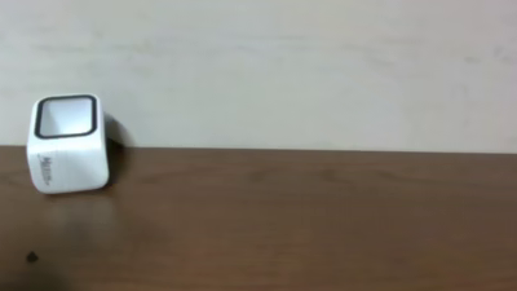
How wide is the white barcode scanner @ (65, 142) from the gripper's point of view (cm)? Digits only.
8.3
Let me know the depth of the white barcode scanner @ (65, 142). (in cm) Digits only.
46.8
